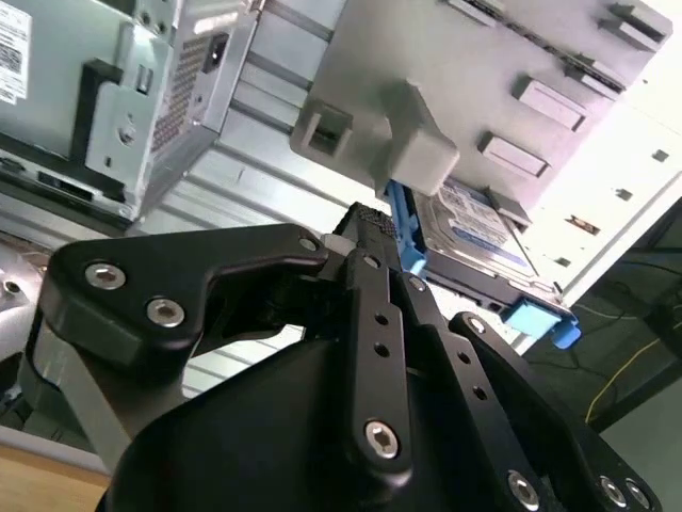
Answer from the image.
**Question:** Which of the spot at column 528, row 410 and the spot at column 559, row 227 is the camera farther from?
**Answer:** the spot at column 559, row 227

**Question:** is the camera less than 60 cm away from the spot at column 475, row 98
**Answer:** yes

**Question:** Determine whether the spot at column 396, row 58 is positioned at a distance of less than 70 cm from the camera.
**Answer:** yes

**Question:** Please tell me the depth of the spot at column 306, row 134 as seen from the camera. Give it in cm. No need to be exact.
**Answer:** 31 cm

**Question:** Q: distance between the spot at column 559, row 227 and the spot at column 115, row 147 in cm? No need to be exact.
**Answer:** 37 cm

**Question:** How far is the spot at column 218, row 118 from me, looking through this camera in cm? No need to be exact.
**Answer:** 34 cm

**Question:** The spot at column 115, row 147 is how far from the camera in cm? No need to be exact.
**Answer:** 19 cm

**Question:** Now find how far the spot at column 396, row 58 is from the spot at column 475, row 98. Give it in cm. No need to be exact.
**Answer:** 7 cm

